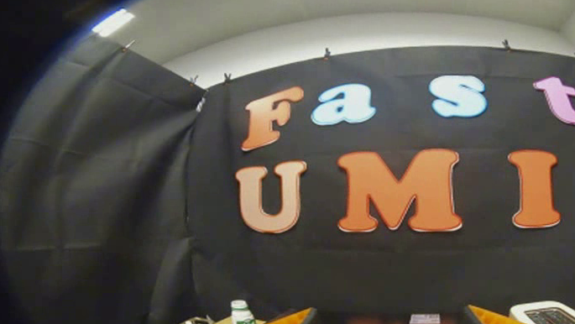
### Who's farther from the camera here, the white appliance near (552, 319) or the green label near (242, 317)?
The green label.

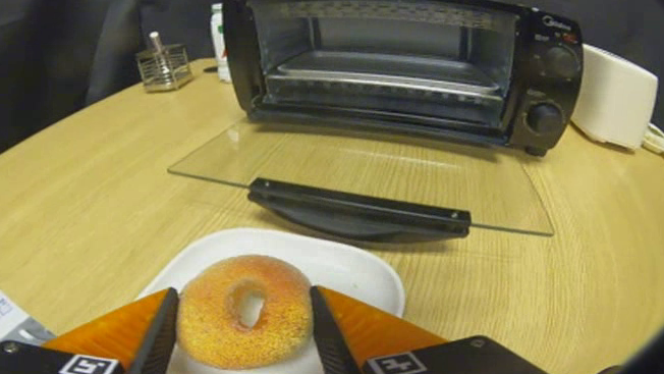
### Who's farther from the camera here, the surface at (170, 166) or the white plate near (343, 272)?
The surface at (170, 166).

